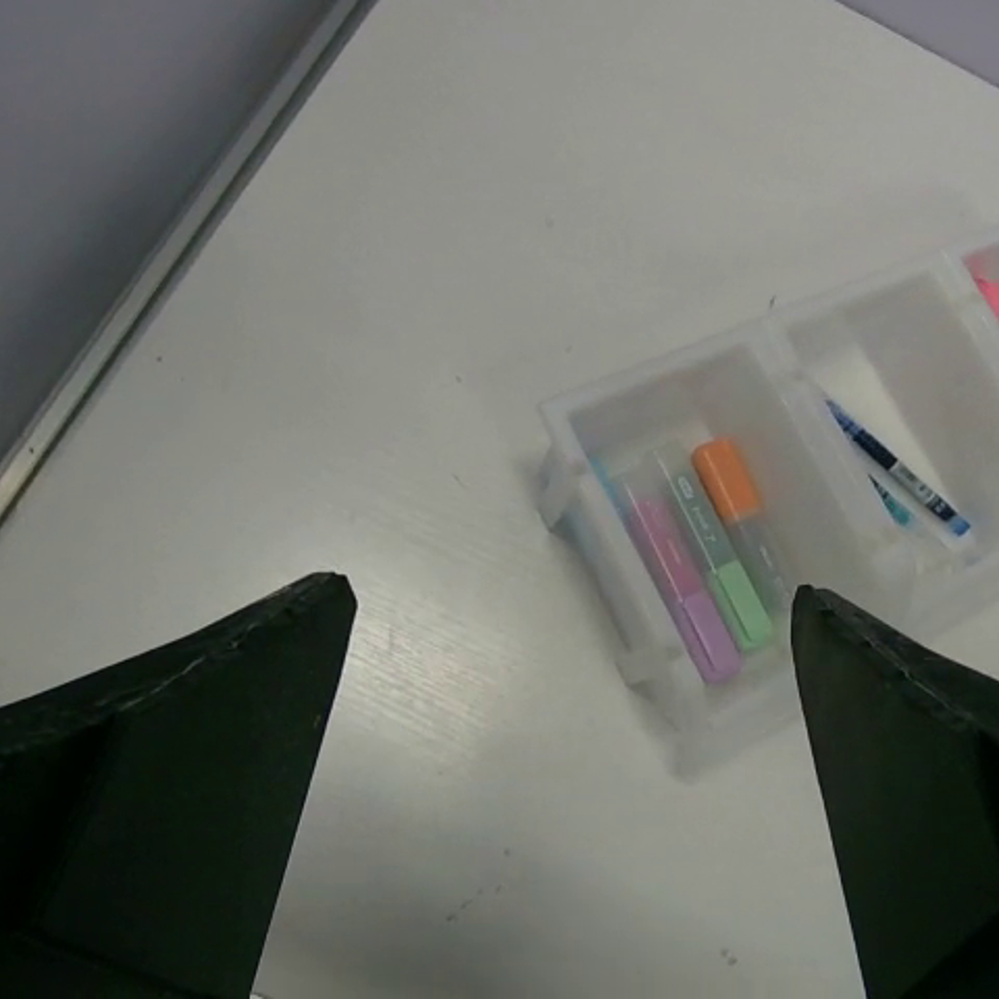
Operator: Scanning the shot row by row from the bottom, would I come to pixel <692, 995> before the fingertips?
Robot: Yes.
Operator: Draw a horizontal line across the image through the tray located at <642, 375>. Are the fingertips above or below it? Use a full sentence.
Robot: The fingertips appear below the tray located at <642, 375> in the image.
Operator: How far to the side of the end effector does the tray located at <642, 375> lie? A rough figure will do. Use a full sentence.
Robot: For the fingers to line up with the tray located at <642, 375>, the hand should shift 1 inch to the right.
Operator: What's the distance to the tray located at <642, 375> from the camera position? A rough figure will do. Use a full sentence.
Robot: The camera sees the tray located at <642, 375> at a depth of 15 inches.
